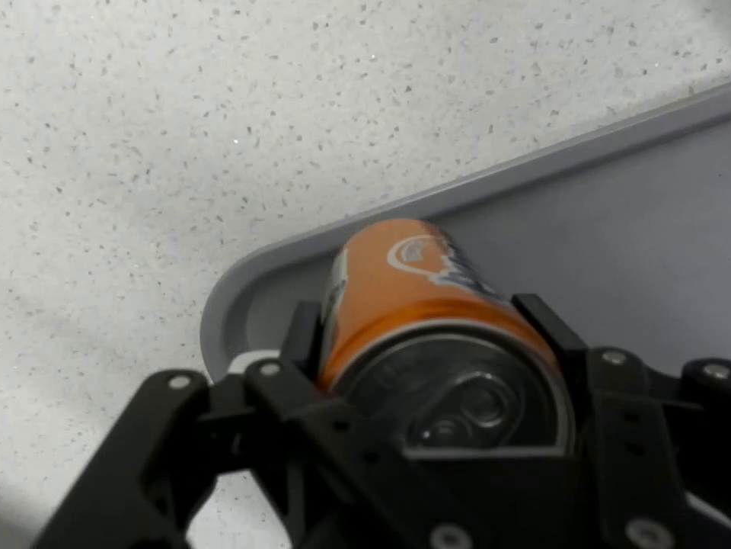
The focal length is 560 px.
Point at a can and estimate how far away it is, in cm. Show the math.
Pixel: (438, 359)
Opposite edges: (322, 331), (541, 337)
Apparent size = √((541 − 322)² + (337 − 331)²) = 219 px
True size ≈ 5.4 cm
Depth = focal length × true size / apparent size = 560 × 5.4 / 219 = 13.8 cm
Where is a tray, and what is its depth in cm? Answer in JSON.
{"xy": [630, 223], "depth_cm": 24.7}
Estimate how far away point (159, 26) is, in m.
0.225
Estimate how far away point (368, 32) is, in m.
0.222
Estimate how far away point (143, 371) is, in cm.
30.1
